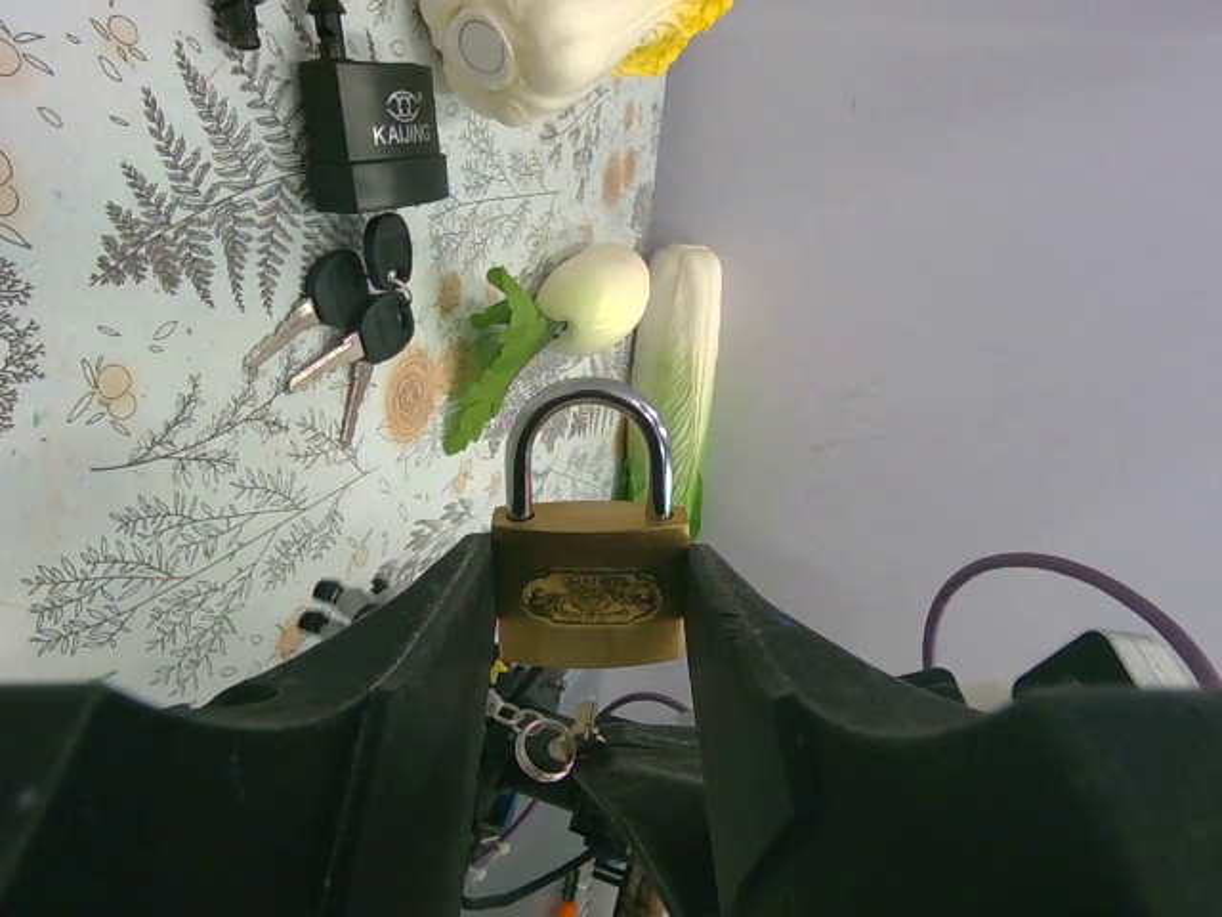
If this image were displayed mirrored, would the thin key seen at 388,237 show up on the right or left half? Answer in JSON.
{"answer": "right"}
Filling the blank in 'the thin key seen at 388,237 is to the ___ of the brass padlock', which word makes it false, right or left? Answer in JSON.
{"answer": "right"}
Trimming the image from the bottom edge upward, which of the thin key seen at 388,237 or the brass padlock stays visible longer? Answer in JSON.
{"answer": "the thin key"}
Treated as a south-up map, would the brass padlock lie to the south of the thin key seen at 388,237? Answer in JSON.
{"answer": "no"}
